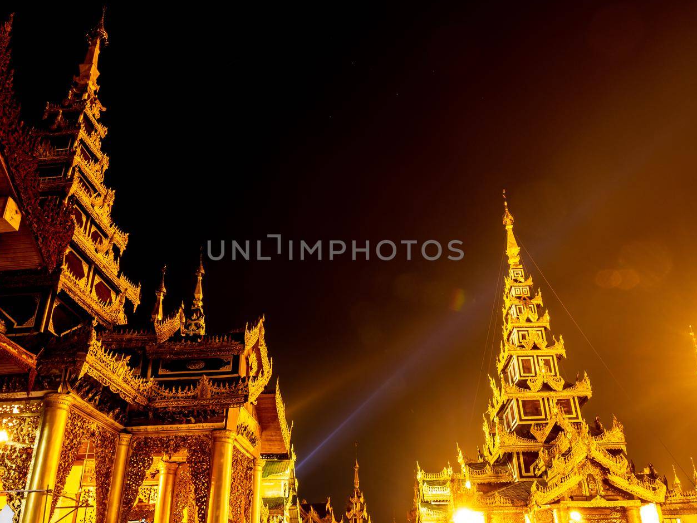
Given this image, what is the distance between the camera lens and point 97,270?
1701 centimetres

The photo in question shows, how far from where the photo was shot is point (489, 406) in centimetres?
4758

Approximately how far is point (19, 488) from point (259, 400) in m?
7.62

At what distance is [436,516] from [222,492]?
22.7 m

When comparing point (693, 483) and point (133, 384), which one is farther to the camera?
point (693, 483)

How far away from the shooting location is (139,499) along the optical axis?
16.5 meters

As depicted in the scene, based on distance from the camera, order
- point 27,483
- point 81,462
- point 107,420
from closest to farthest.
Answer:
point 27,483
point 107,420
point 81,462

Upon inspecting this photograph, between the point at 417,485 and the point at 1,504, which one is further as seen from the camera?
the point at 417,485

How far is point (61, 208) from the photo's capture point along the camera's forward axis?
7.65 m

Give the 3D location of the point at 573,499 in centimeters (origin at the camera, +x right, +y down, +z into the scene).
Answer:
(910, 966, 2251)

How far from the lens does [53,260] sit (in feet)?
24.8

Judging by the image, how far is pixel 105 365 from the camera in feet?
39.8

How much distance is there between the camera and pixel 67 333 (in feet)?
38.2

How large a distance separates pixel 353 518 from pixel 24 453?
47498 millimetres

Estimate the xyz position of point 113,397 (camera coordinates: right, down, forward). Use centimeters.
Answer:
(-577, 332, 1319)

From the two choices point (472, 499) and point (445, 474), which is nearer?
point (472, 499)

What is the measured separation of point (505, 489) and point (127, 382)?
71.1ft

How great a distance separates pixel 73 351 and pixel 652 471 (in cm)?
3139

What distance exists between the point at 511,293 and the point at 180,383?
36.5 m

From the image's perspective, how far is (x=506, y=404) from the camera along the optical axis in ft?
136

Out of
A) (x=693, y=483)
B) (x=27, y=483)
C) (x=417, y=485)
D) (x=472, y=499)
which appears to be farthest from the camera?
(x=417, y=485)

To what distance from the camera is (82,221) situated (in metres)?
17.1

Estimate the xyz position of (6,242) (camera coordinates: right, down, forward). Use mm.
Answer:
(-4678, -260, 7260)
